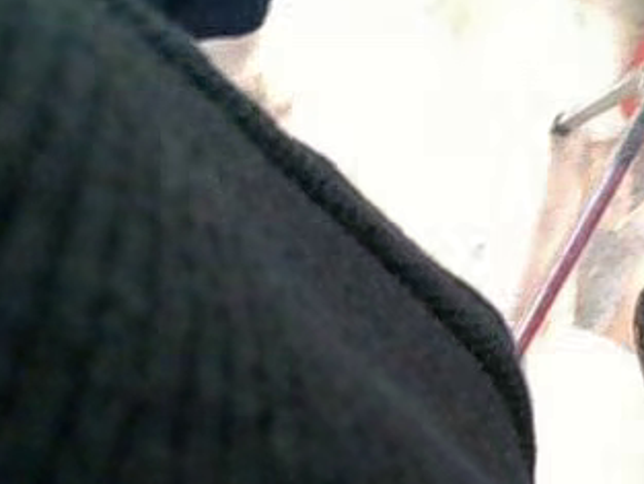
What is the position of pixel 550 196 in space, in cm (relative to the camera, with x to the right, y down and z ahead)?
(29.6, -5.8, 105.4)

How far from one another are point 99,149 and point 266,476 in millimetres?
24

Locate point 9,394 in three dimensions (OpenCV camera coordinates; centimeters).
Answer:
(-1.8, 0.9, 5.0)

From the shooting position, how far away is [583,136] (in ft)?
3.705

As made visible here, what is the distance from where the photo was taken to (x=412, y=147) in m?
1.035

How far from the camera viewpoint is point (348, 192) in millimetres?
95

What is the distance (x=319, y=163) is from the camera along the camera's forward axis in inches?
3.70

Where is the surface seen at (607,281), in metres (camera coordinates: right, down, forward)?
(0.361, 0.049, 1.014)

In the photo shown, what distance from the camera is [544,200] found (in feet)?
3.433

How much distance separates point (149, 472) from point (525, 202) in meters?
1.024

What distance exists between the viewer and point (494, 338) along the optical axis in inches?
3.69

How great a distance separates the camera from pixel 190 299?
0.057 meters

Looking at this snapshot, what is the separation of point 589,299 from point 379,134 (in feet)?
1.074

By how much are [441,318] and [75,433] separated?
5.0cm

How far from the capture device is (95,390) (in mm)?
52

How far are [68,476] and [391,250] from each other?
50mm

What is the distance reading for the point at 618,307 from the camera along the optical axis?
99.6 cm

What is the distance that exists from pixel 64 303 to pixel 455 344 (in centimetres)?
4.9
